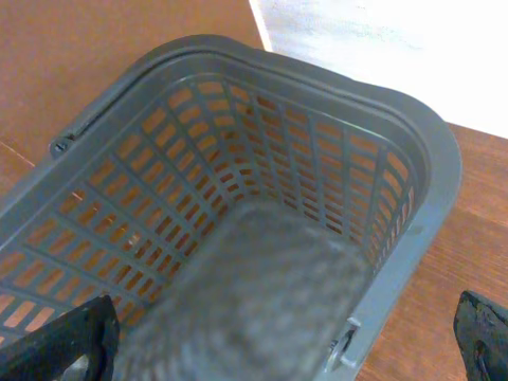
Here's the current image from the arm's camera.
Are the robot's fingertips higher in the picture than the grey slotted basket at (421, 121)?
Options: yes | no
no
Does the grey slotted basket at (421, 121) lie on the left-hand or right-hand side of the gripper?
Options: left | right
right
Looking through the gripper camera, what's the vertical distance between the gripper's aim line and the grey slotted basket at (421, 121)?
Up 1.3 cm.
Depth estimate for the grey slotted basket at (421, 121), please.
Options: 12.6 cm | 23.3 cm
23.3 cm
